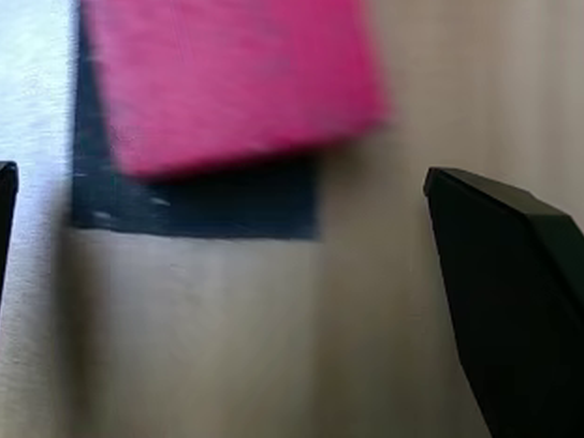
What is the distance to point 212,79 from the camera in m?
0.113

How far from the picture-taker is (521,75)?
0.152 m

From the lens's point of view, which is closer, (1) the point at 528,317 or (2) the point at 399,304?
(1) the point at 528,317

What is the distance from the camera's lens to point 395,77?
0.150m

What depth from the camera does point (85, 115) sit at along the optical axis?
0.142 metres

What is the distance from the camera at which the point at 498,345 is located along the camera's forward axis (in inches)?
4.28

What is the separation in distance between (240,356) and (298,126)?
0.052m

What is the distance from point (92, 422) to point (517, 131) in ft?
0.326

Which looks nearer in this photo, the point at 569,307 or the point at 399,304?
the point at 569,307

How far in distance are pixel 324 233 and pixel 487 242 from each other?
0.041 meters

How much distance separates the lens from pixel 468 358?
0.118m

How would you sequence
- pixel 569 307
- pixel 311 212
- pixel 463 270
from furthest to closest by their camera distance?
pixel 311 212
pixel 463 270
pixel 569 307

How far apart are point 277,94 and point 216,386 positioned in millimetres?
60

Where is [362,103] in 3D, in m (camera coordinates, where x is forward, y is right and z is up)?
(0.115, 0.010, 0.018)

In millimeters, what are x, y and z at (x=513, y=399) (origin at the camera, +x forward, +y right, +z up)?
(105, 28, -23)

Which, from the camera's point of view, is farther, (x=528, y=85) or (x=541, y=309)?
(x=528, y=85)

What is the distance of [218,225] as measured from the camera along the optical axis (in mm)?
145

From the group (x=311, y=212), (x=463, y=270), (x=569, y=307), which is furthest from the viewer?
(x=311, y=212)

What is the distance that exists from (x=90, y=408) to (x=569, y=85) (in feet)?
0.368

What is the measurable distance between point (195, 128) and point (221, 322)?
47 millimetres

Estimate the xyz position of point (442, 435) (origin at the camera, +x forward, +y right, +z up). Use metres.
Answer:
(0.149, 0.027, -0.040)

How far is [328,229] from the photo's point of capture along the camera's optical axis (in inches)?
5.81

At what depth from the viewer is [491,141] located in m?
0.151
